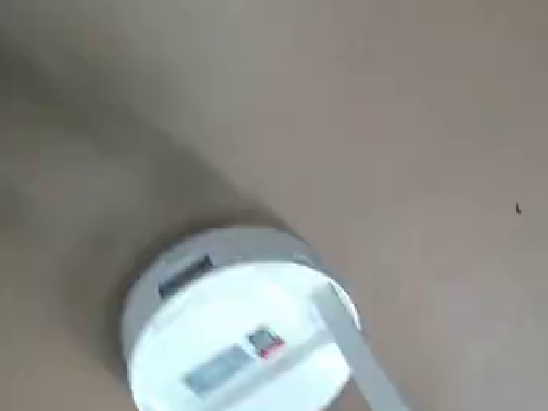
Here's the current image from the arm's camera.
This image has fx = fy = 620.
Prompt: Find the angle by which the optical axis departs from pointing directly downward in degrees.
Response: ~31°

